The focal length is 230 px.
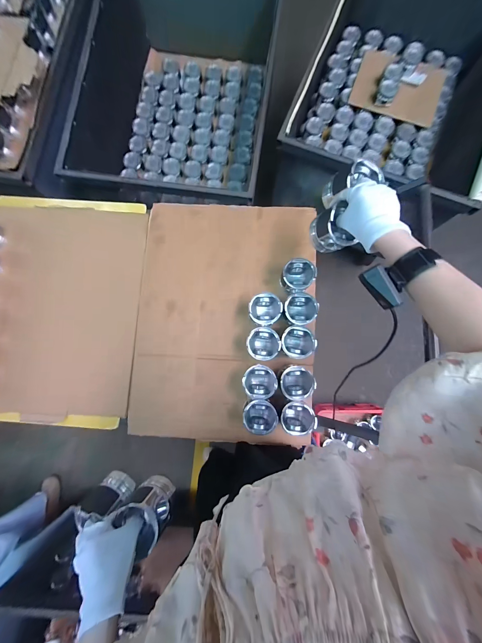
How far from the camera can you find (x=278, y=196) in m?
1.083

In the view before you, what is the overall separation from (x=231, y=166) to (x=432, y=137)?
0.940 meters

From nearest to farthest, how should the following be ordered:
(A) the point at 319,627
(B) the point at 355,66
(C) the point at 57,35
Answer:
(A) the point at 319,627
(C) the point at 57,35
(B) the point at 355,66

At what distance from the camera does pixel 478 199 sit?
0.785 metres

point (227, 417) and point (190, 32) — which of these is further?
point (190, 32)

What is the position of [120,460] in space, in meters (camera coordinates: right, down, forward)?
(-0.788, 0.909, 1.528)

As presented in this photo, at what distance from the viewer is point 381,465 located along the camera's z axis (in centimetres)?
22.0

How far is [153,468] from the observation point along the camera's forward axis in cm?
110.0

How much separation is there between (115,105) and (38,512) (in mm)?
2070

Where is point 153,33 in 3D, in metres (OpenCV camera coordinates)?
(-0.443, -1.464, 1.185)

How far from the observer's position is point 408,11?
1073 mm

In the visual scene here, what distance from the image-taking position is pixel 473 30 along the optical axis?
100.8 cm

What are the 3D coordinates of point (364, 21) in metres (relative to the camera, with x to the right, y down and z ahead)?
(0.603, -1.458, 1.136)

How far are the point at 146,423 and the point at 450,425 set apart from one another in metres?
0.635

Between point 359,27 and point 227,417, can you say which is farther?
point 359,27

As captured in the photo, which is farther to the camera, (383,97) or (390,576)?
(383,97)

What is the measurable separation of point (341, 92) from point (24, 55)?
1.275 m

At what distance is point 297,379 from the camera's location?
62.4cm

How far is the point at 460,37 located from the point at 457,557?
187.9cm

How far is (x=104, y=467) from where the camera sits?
4.838 ft

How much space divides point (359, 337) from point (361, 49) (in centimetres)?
142.9

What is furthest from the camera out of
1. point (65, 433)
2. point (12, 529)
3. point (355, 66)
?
point (65, 433)

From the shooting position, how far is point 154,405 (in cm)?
64.3
